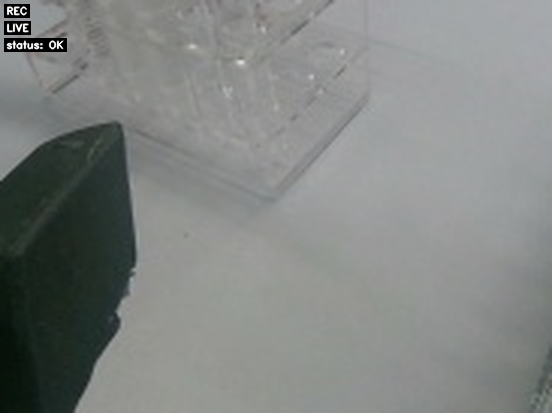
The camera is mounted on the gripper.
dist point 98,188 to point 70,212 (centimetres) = 0.8
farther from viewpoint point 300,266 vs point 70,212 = point 300,266
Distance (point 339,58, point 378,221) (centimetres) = 7.8
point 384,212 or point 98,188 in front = point 98,188
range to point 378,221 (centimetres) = 26.7
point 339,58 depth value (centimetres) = 29.2
